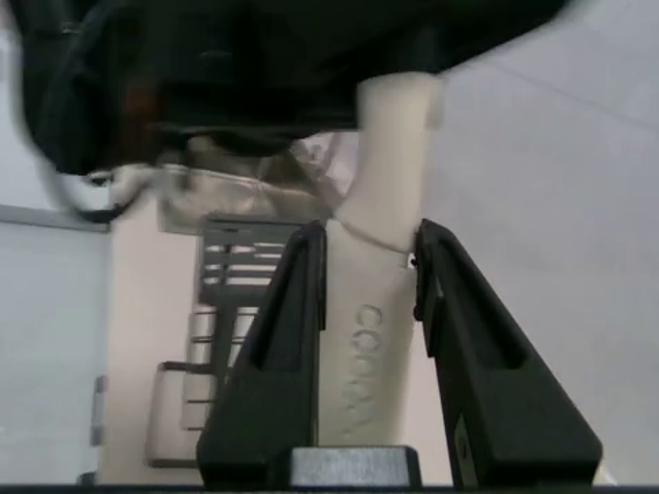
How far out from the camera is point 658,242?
1.763 feet

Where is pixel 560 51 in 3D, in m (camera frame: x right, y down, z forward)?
(0.356, -0.301, 0.675)

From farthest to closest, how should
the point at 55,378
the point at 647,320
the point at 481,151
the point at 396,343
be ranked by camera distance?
1. the point at 55,378
2. the point at 481,151
3. the point at 647,320
4. the point at 396,343

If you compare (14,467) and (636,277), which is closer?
(636,277)

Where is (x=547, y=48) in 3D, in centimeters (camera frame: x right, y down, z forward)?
(34.6, -31.6, 69.8)

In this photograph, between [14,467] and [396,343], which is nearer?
[396,343]

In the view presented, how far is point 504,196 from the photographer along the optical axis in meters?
0.766

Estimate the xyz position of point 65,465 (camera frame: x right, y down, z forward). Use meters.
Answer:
(-0.616, 0.511, 1.050)

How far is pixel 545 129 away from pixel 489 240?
0.681 feet

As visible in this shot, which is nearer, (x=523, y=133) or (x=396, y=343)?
(x=396, y=343)

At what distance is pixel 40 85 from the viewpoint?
0.202m

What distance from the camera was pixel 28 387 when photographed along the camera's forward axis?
1189 mm

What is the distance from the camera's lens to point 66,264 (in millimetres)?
1593

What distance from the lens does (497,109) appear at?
2.600ft

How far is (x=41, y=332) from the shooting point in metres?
1.337

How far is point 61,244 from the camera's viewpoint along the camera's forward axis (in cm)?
166.9

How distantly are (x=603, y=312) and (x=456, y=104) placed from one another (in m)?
0.493

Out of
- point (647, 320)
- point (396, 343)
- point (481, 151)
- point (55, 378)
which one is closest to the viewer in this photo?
point (396, 343)

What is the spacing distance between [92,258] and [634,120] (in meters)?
1.675

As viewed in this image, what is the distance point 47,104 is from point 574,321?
2.190 ft

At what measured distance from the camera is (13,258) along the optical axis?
1565 millimetres

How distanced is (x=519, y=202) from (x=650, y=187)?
20.8 centimetres

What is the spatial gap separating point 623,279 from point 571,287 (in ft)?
0.253
